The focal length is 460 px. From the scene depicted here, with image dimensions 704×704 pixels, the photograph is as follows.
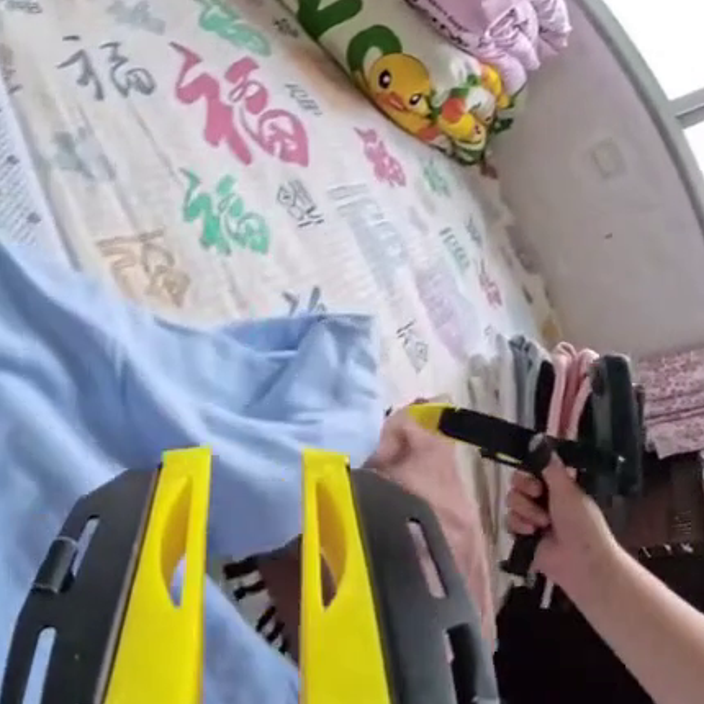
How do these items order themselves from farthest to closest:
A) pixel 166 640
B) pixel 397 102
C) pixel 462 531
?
pixel 397 102
pixel 462 531
pixel 166 640

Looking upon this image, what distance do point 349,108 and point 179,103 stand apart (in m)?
0.458

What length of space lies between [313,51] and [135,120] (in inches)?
24.07

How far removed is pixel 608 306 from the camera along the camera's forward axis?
151.9 centimetres

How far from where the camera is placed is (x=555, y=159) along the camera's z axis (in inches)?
58.09

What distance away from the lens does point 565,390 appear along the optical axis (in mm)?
805

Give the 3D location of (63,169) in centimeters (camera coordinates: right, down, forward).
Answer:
(-25.6, -18.4, 35.9)

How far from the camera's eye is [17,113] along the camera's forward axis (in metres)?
0.340

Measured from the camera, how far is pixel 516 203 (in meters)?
1.590

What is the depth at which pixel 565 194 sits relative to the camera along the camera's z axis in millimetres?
1498

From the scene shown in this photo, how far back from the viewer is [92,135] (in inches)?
15.70

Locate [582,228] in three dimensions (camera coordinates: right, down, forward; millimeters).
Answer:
(797, -442, 1502)

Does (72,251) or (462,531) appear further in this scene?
(462,531)

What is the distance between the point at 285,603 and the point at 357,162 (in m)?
0.717

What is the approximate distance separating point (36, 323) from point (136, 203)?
0.177m

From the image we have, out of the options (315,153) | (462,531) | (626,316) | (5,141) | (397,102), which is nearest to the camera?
(5,141)

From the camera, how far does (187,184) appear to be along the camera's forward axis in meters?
0.469

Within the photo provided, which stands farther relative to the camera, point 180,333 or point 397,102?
point 397,102

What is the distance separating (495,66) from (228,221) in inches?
35.21

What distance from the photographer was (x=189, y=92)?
1.765ft

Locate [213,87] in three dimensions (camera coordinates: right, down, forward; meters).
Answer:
(-0.173, -0.379, 0.580)

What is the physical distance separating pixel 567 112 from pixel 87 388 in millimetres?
1675

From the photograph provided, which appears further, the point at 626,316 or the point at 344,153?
the point at 626,316
